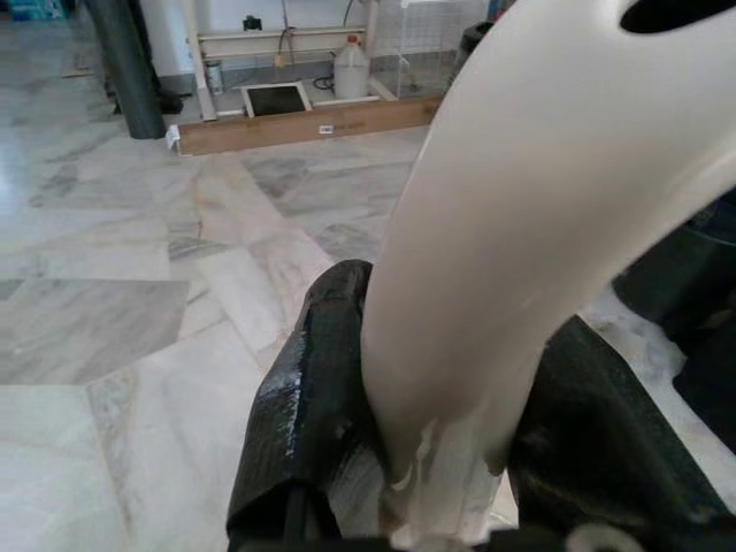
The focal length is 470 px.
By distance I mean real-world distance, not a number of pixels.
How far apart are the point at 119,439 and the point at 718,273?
1.186 meters

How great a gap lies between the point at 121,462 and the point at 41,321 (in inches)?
16.67

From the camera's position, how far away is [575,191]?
0.071 m

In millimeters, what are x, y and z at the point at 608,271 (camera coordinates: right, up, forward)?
(42, 0, 82)

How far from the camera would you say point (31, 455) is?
799mm

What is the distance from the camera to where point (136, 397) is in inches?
34.77

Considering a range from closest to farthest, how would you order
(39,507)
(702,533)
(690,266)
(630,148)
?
(630,148) → (702,533) → (39,507) → (690,266)

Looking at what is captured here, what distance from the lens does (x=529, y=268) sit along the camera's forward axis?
0.263ft

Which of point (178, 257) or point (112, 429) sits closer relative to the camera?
point (112, 429)

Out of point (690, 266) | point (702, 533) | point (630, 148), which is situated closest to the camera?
point (630, 148)

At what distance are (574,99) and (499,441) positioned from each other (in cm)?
5.6

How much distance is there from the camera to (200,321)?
3.372 ft

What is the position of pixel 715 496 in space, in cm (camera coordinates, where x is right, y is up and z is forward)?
(6.0, -3.9, 8.1)

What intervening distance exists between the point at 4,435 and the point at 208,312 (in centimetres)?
41.5

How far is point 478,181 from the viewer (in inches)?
3.09

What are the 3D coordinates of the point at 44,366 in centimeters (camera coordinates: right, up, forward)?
(-65.2, -19.4, 92.4)

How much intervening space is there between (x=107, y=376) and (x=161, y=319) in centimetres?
16.5

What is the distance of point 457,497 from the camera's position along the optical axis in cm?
8.1

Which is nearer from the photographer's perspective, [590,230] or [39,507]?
[590,230]

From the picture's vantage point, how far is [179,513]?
73.8 cm

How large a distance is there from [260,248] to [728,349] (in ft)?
3.435

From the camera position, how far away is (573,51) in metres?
0.068

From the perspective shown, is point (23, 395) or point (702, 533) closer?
point (702, 533)
